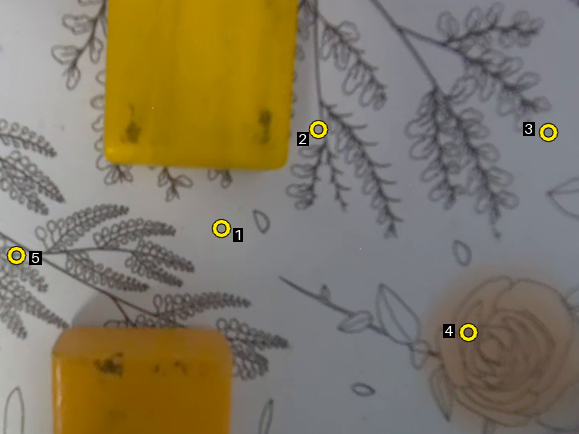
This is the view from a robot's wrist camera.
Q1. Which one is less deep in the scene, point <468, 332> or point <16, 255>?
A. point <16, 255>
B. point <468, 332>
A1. A. point <16, 255>

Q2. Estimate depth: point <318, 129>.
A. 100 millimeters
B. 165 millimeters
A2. A. 100 millimeters

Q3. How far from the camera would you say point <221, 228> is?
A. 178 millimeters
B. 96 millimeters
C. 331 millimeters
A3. B. 96 millimeters

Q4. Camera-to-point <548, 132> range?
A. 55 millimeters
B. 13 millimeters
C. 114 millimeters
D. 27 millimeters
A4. C. 114 millimeters

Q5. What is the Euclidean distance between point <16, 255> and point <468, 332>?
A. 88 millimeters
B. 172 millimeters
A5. A. 88 millimeters

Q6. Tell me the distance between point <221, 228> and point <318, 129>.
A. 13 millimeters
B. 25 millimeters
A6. B. 25 millimeters

